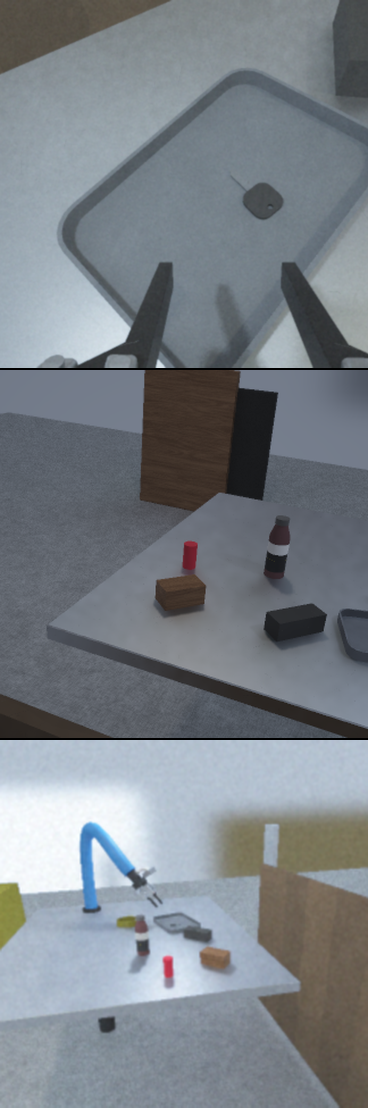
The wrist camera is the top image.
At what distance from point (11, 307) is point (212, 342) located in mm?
129

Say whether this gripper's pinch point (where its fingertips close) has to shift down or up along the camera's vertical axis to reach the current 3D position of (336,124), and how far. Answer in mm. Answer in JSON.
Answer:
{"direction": "up", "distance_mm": 82}

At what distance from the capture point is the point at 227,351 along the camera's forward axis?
17.5 cm

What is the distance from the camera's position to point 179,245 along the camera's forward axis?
0.690ft

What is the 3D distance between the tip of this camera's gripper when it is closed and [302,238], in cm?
9.9

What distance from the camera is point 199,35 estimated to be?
0.325 m

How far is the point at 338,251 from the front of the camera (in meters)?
0.198

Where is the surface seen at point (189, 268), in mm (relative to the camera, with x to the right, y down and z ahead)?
(4, 54, 202)

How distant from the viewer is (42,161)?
0.265 m

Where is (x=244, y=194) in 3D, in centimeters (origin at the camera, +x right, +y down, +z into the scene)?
(4.3, 0.7, 22.0)

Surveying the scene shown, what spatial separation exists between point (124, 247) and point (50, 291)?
5.4cm

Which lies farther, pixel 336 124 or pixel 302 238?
pixel 336 124

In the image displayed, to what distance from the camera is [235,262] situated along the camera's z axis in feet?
0.657

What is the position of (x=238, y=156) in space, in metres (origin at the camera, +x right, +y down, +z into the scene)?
(0.042, -0.021, 0.240)

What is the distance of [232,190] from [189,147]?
52 mm

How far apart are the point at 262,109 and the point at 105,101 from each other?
0.461 feet

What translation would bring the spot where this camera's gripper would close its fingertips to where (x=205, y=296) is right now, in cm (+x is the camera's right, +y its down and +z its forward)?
(-0.4, 3.3, 6.8)

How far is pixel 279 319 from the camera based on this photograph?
18.3cm

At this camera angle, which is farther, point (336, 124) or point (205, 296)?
point (336, 124)

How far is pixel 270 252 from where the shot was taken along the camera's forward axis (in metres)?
0.200

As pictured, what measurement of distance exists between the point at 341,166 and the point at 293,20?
0.601 ft

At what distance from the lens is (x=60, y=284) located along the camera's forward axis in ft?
0.689

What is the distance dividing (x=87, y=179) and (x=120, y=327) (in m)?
0.113
